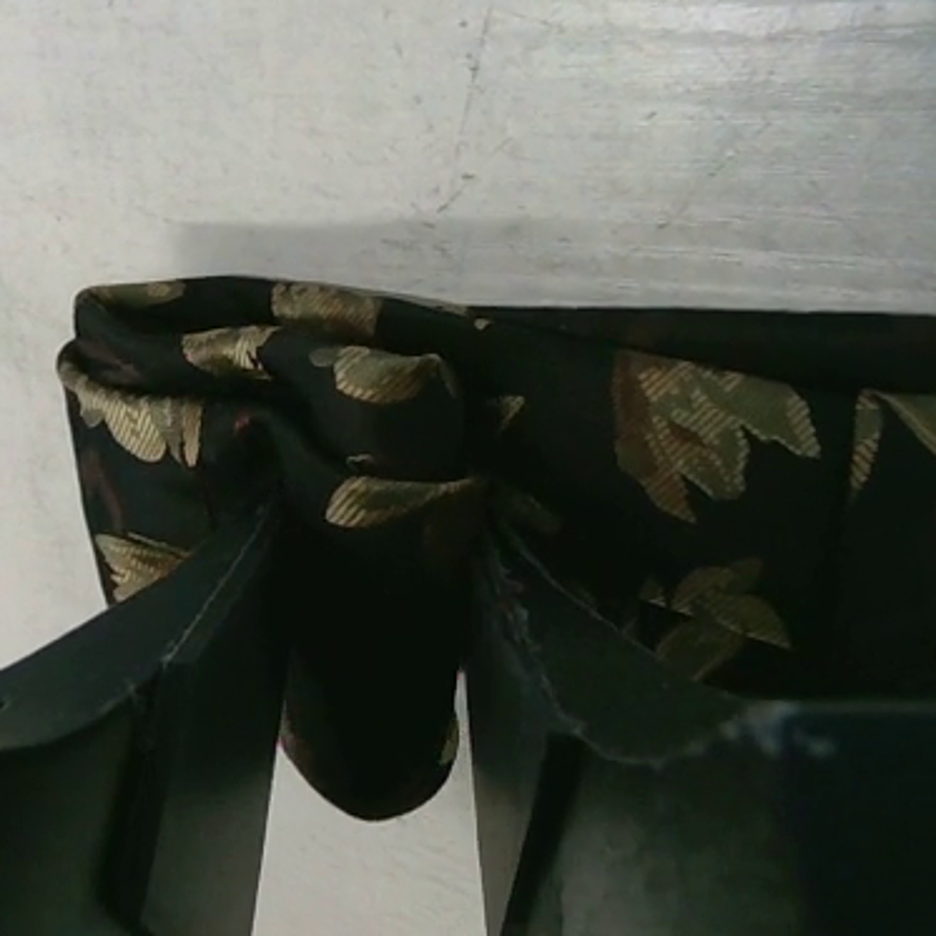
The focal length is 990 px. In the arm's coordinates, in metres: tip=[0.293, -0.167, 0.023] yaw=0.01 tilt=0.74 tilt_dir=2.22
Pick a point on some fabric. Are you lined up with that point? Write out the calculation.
Fabric: at (814, 505)
Where the gripper would land, going straight down: (424, 491)
Offset right in the image: about 0.061 m
Offset up in the image: about 0.017 m
Image right, in the arm's axes = (cos(yaw), sin(yaw)) = (cos(0.01), sin(0.01)) = (1.000, 0.010)
Image up, in the arm's axes = (-sin(yaw), cos(yaw)) = (-0.010, 1.000)
Move = offset right * image right + offset up * image up = 0.061 * (1.000, 0.010) + 0.017 * (-0.010, 1.000) = (0.061, 0.018) m
Goal = tip + move = (0.293, -0.167) + (0.061, 0.018) = (0.354, -0.149) m
Length of the move = sqrt(0.061^2 + 0.018^2) = 0.064 m
Lined up (within 0.02 m)? 0.064 >= 0.02, so no
